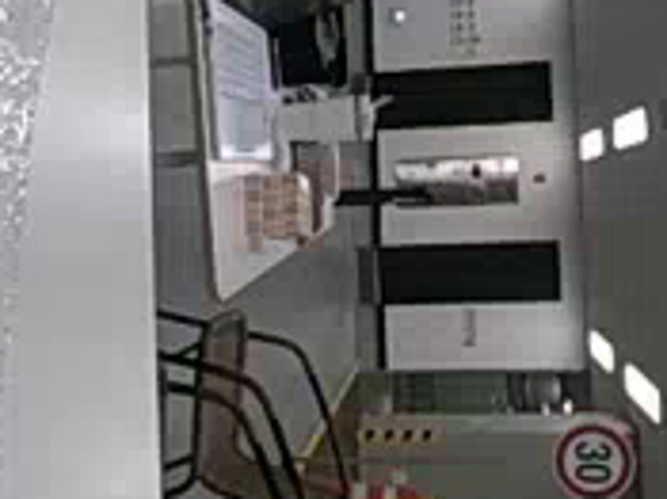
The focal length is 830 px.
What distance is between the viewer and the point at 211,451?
2.101 metres

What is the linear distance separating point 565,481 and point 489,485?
10.443ft

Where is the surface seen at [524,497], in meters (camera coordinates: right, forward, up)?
(1.733, 7.758, -2.251)

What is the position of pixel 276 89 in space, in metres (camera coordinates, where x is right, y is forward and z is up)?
(-0.116, 1.652, 0.324)

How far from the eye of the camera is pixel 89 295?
553 mm

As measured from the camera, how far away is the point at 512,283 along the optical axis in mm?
9370

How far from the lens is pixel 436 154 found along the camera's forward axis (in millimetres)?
9209

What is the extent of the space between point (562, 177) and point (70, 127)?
900.0 cm

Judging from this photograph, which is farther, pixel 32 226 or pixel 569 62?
pixel 569 62

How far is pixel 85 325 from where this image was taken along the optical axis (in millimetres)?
544

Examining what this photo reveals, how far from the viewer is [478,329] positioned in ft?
31.161

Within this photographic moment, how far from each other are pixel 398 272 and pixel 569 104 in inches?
104.51

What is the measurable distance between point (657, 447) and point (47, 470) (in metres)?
7.160

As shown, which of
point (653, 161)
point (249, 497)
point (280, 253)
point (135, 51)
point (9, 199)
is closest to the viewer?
point (9, 199)

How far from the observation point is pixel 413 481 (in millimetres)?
7952

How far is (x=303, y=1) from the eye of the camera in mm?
1363

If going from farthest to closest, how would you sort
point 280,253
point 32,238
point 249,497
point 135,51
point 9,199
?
point 249,497, point 280,253, point 135,51, point 32,238, point 9,199

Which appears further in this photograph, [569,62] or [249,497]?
[569,62]

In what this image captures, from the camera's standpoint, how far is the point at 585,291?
937.7 cm

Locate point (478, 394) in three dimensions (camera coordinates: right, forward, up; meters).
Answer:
(1.645, 9.625, -1.640)

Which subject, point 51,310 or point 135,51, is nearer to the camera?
point 51,310

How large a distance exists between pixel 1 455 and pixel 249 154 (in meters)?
0.977

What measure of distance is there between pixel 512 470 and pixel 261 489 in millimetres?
6149
